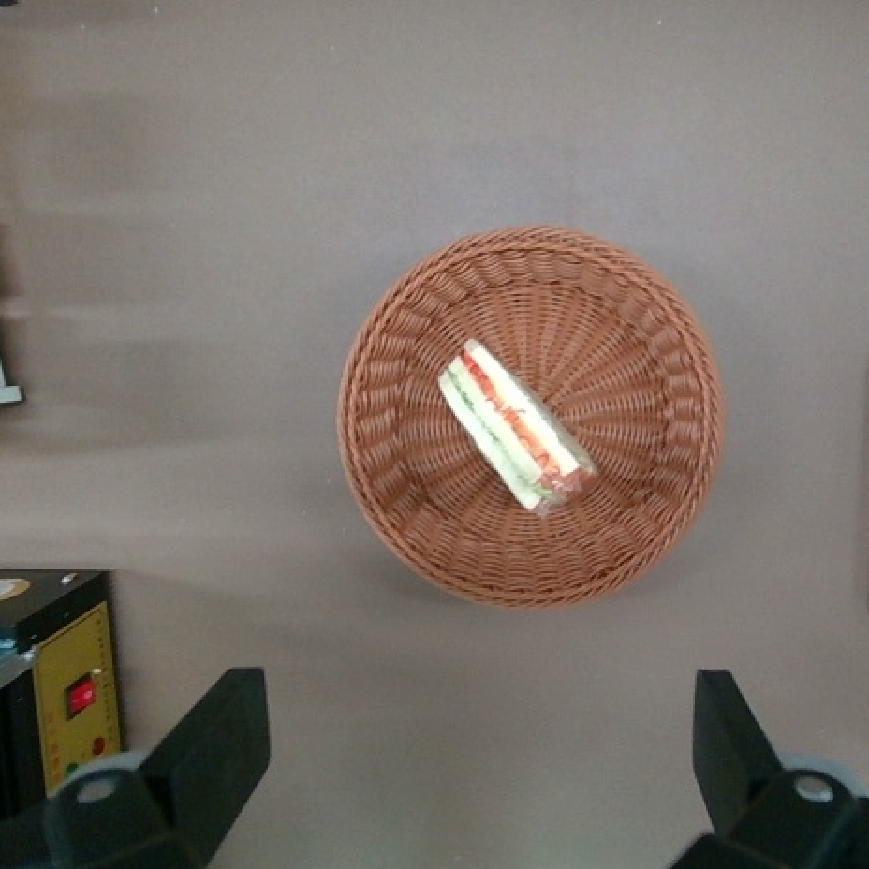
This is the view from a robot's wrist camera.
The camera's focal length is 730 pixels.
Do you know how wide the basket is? 29.0 cm
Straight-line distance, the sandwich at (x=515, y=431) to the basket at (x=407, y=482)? 13.7 cm
